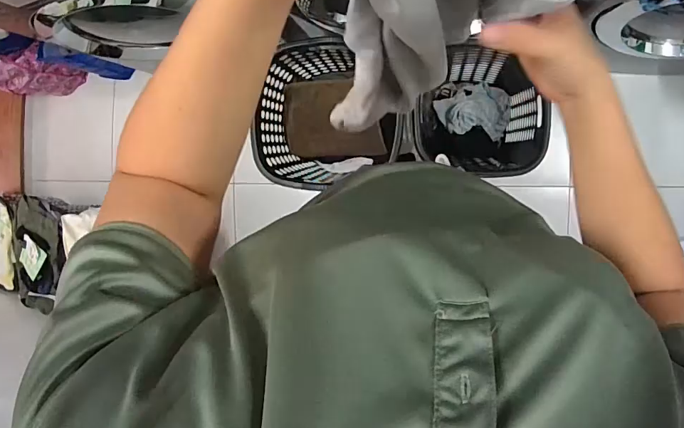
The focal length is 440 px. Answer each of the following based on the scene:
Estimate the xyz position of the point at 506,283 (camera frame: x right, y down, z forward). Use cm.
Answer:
(8.6, 3.8, 22.0)

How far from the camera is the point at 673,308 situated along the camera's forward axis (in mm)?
268

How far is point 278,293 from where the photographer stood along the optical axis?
0.205m

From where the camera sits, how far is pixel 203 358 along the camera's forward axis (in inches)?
7.11

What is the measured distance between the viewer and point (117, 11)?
3.648 feet

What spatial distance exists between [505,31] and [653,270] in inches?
8.46

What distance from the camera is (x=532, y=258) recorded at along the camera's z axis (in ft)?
0.751

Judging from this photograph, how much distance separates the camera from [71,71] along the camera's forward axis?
1.547 m

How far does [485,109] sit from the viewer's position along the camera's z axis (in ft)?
4.195

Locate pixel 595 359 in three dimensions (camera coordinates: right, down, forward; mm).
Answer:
(120, 74, 179)

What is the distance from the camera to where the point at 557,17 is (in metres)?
0.244

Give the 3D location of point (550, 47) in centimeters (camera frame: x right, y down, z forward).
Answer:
(13.3, -10.7, 24.5)

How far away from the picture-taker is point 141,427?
0.494 ft
